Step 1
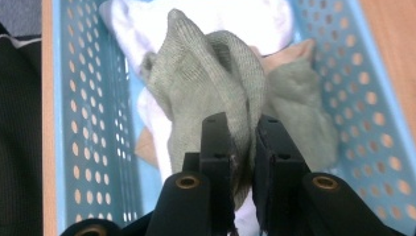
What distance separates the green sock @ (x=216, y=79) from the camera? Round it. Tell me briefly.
10 cm from the camera.
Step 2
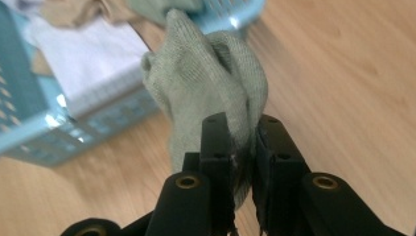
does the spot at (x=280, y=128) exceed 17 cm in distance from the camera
no
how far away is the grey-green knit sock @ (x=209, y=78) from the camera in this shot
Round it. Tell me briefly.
It's about 10 cm away.
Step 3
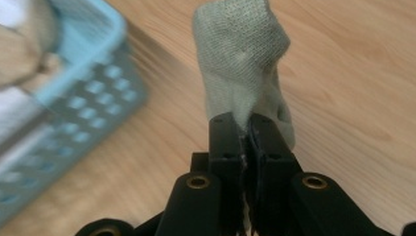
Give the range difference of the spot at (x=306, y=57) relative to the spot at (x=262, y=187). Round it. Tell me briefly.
17 cm behind.
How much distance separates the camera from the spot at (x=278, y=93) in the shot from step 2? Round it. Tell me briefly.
It's roughly 25 cm from the lens.
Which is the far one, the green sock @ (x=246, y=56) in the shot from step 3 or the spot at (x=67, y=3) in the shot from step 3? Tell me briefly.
Farther: the spot at (x=67, y=3) in the shot from step 3
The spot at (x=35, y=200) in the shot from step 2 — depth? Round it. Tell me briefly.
The depth is 23 cm.
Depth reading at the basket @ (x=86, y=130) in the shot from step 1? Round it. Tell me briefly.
The camera is 21 cm from the basket @ (x=86, y=130) in the shot from step 1.
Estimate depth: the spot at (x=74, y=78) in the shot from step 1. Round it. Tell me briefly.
I'd estimate 20 cm.
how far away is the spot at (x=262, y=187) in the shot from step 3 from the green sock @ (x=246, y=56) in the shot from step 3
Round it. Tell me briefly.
Roughly 4 cm in a straight line.
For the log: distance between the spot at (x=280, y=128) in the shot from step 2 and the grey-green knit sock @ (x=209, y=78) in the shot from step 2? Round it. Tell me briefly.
3 cm or so.
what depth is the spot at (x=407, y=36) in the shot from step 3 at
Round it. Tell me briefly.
About 24 cm.
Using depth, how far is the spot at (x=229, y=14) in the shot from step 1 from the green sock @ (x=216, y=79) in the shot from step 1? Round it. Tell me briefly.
My estimate is 21 cm.
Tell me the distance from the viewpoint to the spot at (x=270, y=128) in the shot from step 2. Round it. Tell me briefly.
Somewhere near 9 cm.
